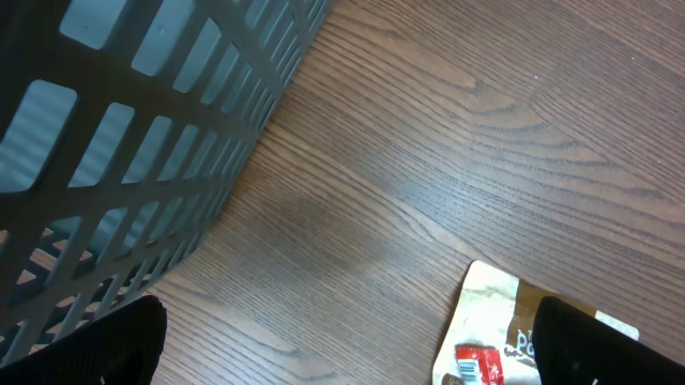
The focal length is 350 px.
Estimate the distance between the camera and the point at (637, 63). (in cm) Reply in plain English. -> Depth: 29.3 centimeters.
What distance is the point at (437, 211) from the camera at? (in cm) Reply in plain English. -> 30.3 centimeters from the camera.
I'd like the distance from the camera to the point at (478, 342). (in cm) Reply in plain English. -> Approximately 29.0 centimeters.
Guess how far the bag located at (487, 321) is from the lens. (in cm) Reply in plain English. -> The depth is 28.9 centimeters.
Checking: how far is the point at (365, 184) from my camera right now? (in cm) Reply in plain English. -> About 30.5 centimeters.
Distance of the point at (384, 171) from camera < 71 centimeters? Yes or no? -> yes
